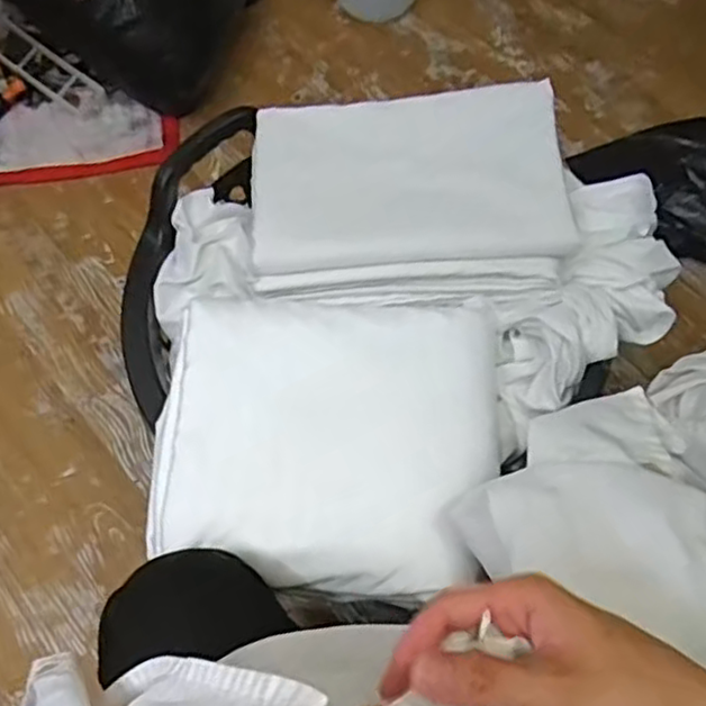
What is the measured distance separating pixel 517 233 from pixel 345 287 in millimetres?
161

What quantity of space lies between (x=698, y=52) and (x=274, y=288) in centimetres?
97.7

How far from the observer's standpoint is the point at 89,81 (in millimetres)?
1298

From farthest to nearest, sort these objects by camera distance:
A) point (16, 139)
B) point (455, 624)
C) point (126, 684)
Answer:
point (16, 139) > point (126, 684) > point (455, 624)

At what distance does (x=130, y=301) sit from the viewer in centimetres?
73.3

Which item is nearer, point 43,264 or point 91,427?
point 91,427

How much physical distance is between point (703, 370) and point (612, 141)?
71.2 cm

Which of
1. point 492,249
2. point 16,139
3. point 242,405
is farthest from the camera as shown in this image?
point 16,139

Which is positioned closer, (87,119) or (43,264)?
(43,264)

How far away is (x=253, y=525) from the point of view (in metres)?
0.571

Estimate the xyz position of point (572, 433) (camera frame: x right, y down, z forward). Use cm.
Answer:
(16.5, 6.0, 56.6)

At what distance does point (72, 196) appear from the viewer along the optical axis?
4.053 feet

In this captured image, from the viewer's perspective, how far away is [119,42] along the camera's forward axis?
1.153 meters

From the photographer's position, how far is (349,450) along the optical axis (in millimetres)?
587

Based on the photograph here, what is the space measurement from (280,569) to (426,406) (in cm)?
16.8

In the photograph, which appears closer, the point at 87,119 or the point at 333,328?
the point at 333,328

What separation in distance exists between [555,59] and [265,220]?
0.876 metres

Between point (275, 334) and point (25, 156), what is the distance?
878 mm

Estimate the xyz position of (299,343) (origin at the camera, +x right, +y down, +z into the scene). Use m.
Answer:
(-0.043, -0.008, 0.602)

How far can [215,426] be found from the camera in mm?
585

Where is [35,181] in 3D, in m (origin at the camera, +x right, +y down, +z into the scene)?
(-0.526, -0.284, 1.249)

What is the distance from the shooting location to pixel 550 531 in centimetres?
47.9

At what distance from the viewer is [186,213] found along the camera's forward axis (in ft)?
2.549
